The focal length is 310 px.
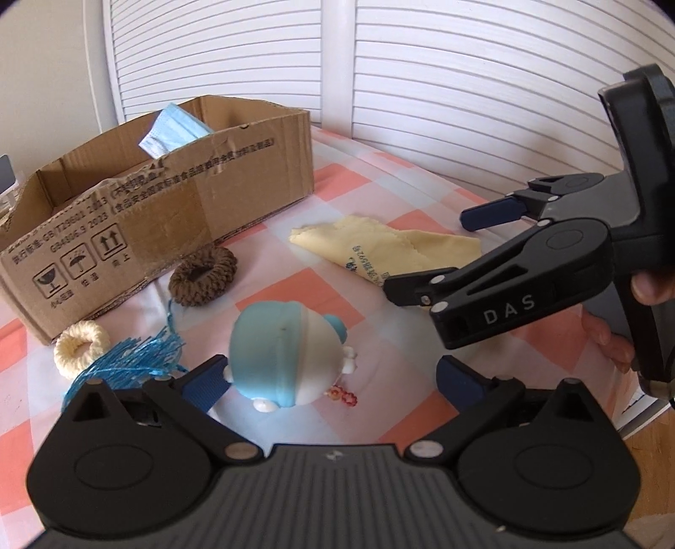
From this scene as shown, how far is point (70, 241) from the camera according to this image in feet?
0.446

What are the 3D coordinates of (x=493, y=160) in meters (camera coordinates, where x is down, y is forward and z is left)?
(-0.162, 0.352, -0.211)

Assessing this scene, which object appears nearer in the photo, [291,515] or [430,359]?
[291,515]

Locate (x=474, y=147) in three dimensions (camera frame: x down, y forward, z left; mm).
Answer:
(-178, 354, -185)

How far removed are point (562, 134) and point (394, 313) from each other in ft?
1.086

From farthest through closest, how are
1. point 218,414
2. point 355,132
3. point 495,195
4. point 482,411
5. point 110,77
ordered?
1. point 110,77
2. point 355,132
3. point 495,195
4. point 218,414
5. point 482,411

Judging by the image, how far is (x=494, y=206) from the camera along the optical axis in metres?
0.212

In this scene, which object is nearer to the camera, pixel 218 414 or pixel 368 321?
pixel 218 414

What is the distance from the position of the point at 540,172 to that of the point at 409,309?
0.310 metres

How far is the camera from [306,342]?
0.406 ft

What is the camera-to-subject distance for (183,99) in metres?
0.567

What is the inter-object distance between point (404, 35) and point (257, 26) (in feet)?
0.892

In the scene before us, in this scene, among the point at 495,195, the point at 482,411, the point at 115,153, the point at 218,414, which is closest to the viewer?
the point at 482,411

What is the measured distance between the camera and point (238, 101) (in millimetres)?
282

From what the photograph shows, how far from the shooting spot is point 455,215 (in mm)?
249

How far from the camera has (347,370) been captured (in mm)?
131

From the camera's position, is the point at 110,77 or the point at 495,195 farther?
the point at 110,77

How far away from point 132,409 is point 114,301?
137 millimetres

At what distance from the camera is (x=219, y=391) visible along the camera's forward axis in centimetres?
12.0

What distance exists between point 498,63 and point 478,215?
226mm

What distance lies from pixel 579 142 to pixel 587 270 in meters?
0.323

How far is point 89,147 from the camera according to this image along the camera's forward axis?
10.80 inches

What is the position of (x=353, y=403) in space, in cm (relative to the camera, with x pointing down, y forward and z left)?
(5.5, 13.7, -0.9)
